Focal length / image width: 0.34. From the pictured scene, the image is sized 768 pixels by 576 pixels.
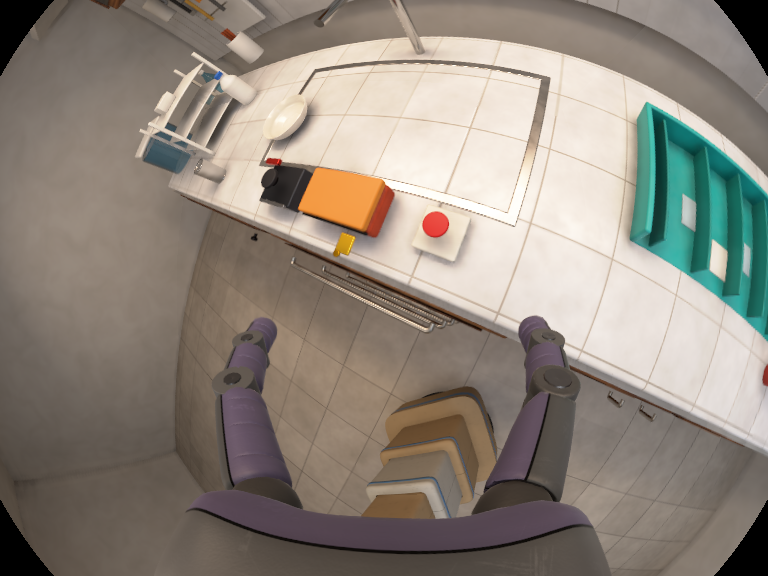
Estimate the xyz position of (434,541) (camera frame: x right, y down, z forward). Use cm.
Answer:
(0.8, 3.8, 2.6)

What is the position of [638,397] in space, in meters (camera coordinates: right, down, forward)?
(0.581, 0.250, 0.363)

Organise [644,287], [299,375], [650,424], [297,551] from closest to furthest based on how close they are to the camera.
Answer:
[297,551], [644,287], [650,424], [299,375]

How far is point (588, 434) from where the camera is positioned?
3.201 ft

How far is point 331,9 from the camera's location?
0.923 feet

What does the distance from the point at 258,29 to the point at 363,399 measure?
2.769m

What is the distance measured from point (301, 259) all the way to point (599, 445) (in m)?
2.260

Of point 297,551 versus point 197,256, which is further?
point 197,256

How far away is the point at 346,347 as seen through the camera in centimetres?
159.9

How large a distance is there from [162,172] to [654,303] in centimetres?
323.5

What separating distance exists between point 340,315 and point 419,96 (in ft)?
4.344

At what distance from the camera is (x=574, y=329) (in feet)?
1.257

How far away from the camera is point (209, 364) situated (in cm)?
223.8

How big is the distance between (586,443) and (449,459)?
0.903 metres

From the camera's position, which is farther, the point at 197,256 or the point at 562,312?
the point at 197,256

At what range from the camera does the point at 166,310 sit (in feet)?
7.575

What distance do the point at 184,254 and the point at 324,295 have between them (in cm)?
197.1

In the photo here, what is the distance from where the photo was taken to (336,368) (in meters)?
1.616

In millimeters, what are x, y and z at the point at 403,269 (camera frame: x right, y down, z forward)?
(39, -37, 524)

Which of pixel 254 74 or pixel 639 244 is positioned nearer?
pixel 639 244

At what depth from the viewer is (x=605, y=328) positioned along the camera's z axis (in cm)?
35.7

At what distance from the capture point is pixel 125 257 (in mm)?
1696

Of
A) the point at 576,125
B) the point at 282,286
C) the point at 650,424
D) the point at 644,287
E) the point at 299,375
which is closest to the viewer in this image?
the point at 644,287
